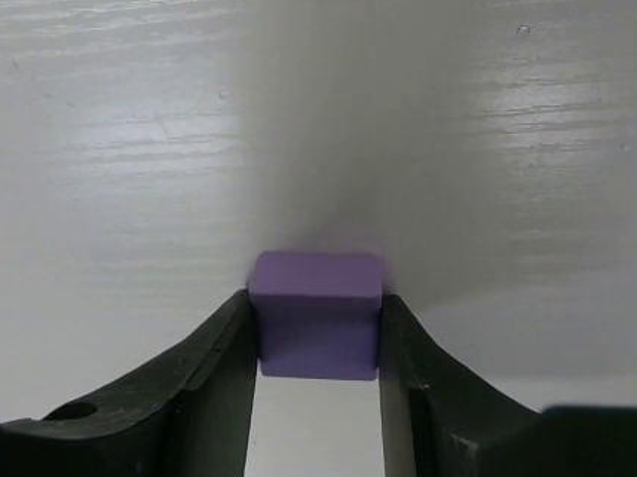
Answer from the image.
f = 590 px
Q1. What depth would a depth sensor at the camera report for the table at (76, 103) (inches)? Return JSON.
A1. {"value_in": 4.7}

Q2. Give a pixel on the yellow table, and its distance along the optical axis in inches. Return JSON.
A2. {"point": null, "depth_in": null}

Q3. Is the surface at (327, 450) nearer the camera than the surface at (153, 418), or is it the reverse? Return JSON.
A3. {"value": "surface at (153, 418)"}

